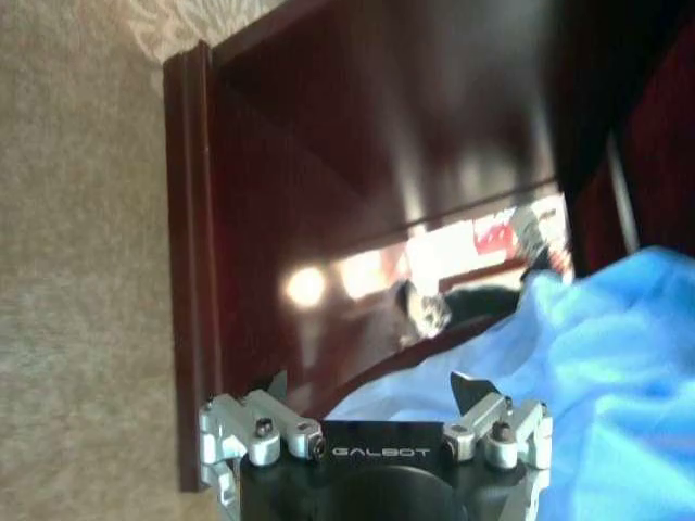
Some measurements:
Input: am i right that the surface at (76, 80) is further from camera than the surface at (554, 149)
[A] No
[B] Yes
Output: A
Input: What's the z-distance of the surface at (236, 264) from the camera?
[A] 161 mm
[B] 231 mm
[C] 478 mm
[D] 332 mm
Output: C
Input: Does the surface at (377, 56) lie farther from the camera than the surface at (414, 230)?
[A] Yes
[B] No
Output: B
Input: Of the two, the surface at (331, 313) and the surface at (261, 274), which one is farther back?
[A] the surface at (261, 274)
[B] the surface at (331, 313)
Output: B
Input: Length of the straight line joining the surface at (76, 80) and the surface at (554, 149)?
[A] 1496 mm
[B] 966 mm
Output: B
